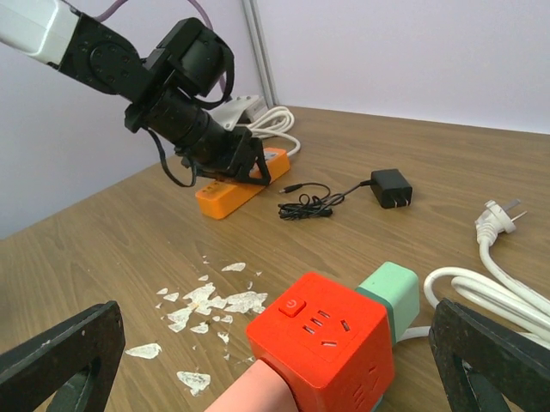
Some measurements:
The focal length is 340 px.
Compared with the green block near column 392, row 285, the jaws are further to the left in the image.
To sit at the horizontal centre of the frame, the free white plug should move left.
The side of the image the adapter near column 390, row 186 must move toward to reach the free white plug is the right.
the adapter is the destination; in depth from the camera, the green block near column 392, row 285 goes farther
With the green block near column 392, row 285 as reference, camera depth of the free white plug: farther.
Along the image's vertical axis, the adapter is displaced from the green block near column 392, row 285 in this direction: up.
